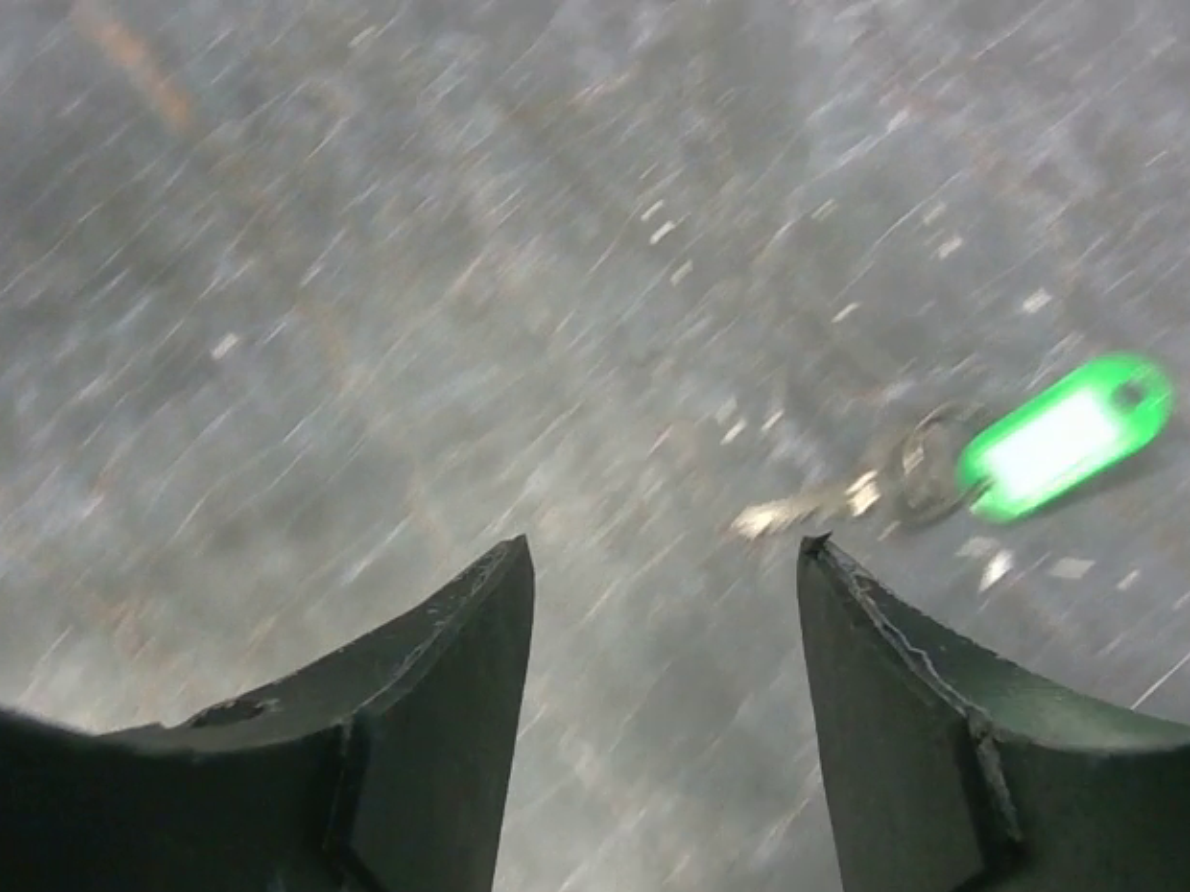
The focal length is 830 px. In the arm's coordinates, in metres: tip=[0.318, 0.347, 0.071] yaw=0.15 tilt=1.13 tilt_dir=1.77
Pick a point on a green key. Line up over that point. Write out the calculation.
Green key: at (1093, 421)
Going straight down, the gripper lands at: (693, 587)
Gap right in the image ≈ 0.091 m
Gap up in the image ≈ 0.033 m
Image right, in the arm's axes = (cos(yaw), sin(yaw)) = (cos(0.15), sin(0.15)) = (0.989, 0.149)
Image up, in the arm's axes = (-sin(yaw), cos(yaw)) = (-0.149, 0.989)
Move = gap right * image right + gap up * image up = 0.091 * (0.989, 0.149) + 0.033 * (-0.149, 0.989) = (0.085, 0.046) m
Target = tip + move = (0.318, 0.347) + (0.085, 0.046) = (0.403, 0.393) m
Distance to move = sqrt(0.085^2 + 0.046^2) = 0.097 m
Already lined up (within 0.02 m)? 0.097 >= 0.02, so no
